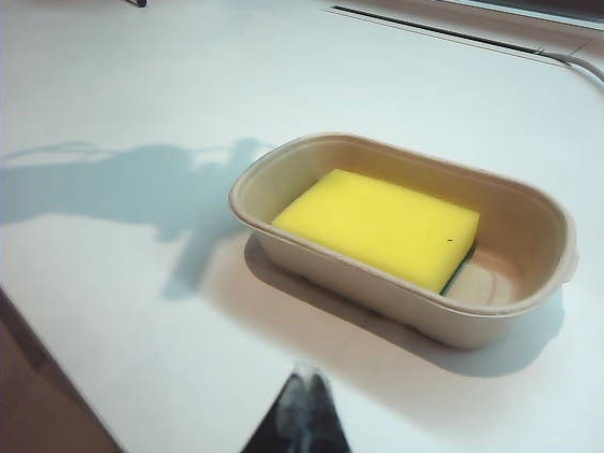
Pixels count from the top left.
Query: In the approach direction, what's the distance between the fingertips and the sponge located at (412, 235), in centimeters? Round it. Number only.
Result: 15
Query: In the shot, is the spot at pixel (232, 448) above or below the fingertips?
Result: below
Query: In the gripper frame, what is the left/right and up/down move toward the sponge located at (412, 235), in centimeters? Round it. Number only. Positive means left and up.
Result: [-4, -8]
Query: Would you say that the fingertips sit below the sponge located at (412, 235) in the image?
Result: yes
